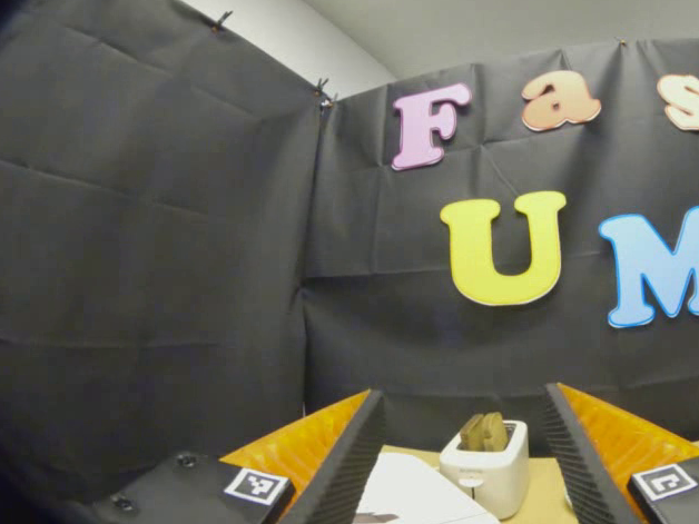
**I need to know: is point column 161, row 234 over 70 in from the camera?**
No

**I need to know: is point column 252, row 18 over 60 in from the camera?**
Yes

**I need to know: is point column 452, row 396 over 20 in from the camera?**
Yes

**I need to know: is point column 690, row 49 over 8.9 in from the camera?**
Yes

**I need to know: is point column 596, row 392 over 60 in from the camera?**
No

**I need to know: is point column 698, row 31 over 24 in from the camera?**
Yes

